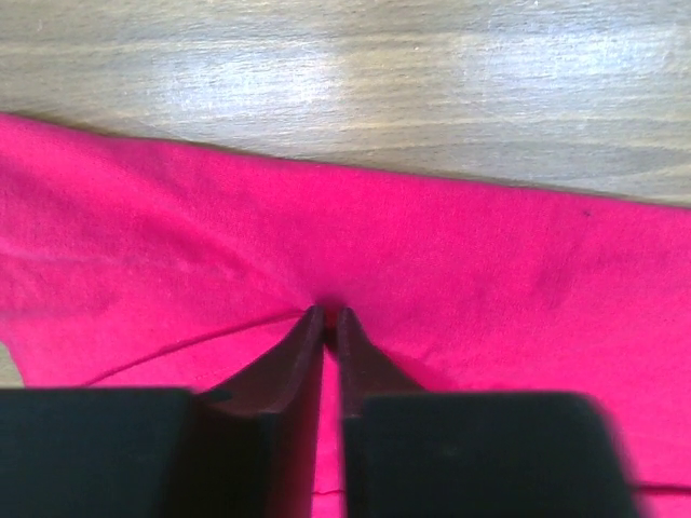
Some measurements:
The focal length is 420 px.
What distance separates point <315, 73> from the camera? Give it in cm. No need to be exact. Just the number.
=> 14
Estimate the distance that separates point <323, 173> and point <315, 73>. Give it in cm. No need to be exact. Just the number.
=> 3
Distance of point <173, 132> relative to point <636, 31>? Give it in cm. No need to be exact. Just the number.
=> 16
Tell me the distance from the camera to point <173, 132>. Give it in cm. No need to be exact. Just the number.
=> 15
What's the camera depth reading for point <323, 173>? Give it in cm. No need to be exact. Just the number.
=> 15
At what distance from the camera does point <40, 300> appear? Give it in cm. No need to be exact. Just the number.
=> 17
